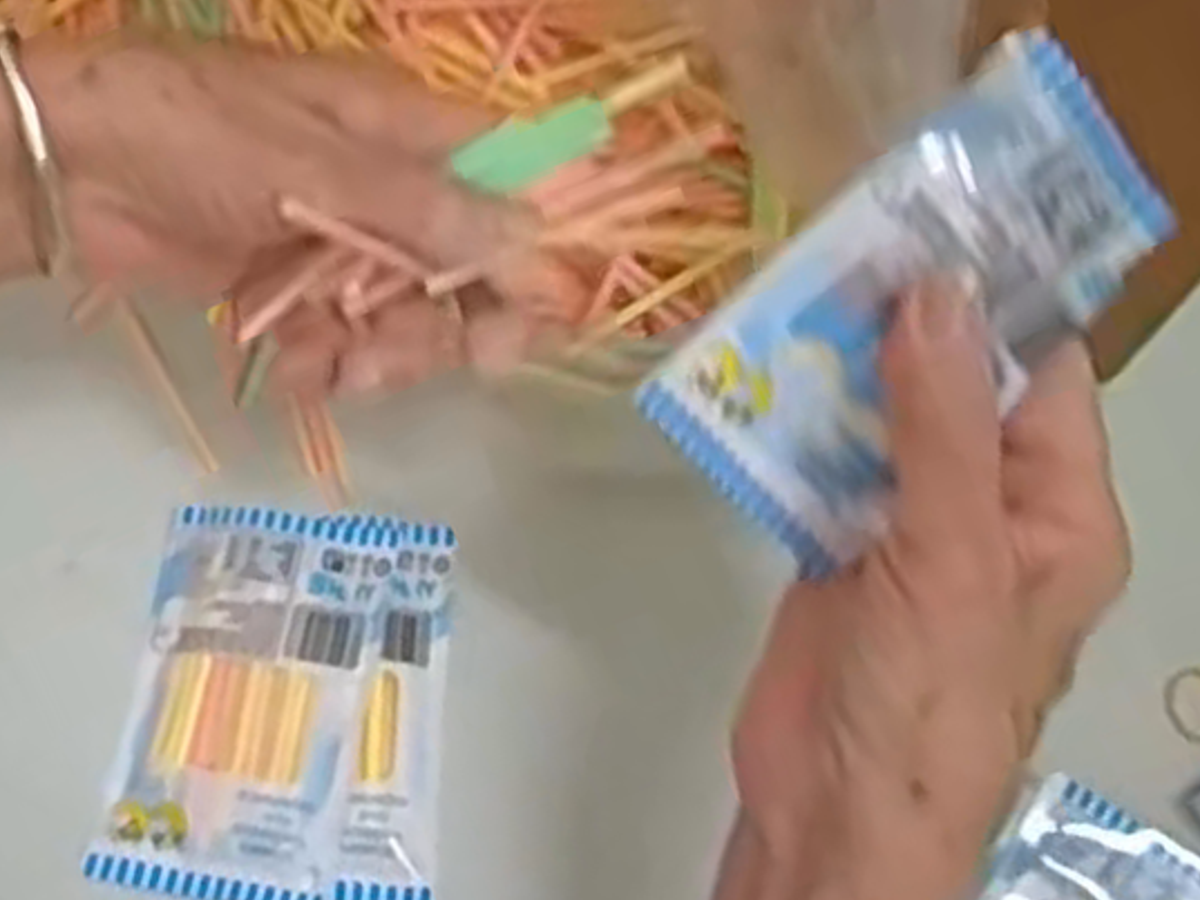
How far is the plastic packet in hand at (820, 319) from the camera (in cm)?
32.8
